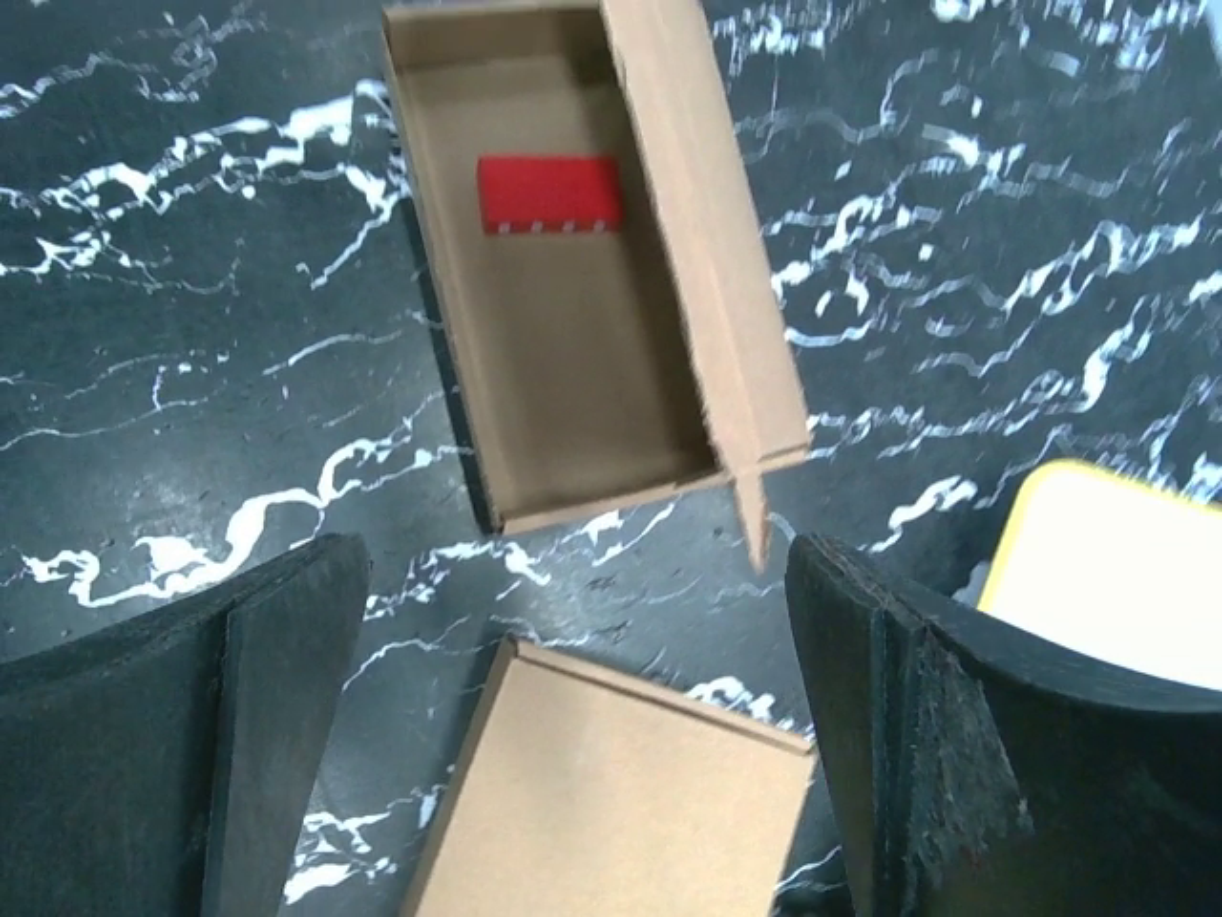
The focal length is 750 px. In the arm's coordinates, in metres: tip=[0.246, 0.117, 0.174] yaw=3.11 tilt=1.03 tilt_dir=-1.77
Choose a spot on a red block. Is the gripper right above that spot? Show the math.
Red block: at (527, 191)
Spot straight below the gripper: (476, 555)
Gap right in the image ≈ 0.015 m
Gap up in the image ≈ 0.148 m
Image right, in the arm's axes = (cos(yaw), sin(yaw)) = (cos(3.11), sin(3.11)) = (-1.000, 0.032)
Image up, in the arm's axes = (-sin(yaw), cos(yaw)) = (-0.032, -1.000)
Move = gap right * image right + gap up * image up = 0.015 * (-1.000, 0.032) + 0.148 * (-0.032, -1.000) = (-0.020, -0.148) m
Goal = tip + move = (0.246, 0.117) + (-0.020, -0.148) = (0.226, -0.031) m
Distance to move = sqrt((-0.020)^2 + (-0.148)^2) = 0.149 m
Lined up (within 0.02 m)? 0.149 >= 0.02, so no
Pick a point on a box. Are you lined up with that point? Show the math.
Box: at (608, 793)
Spot straight below the gripper: (476, 555)
Gap right in the image ≈ 0.048 m
Gap up in the image ≈ -0.090 m
Image right, in the arm's axes = (cos(yaw), sin(yaw)) = (cos(3.11), sin(3.11)) = (-1.000, 0.032)
Image up, in the arm's axes = (-sin(yaw), cos(yaw)) = (-0.032, -1.000)
Move = gap right * image right + gap up * image up = 0.048 * (-1.000, 0.032) + (-0.090) * (-0.032, -1.000) = (-0.045, 0.092) m
Goal = tip + move = (0.246, 0.117) + (-0.045, 0.092) = (0.201, 0.209) m
Distance to move = sqrt((-0.045)^2 + 0.092^2) = 0.102 m
Lined up (within 0.02 m)? 0.102 >= 0.02, so no
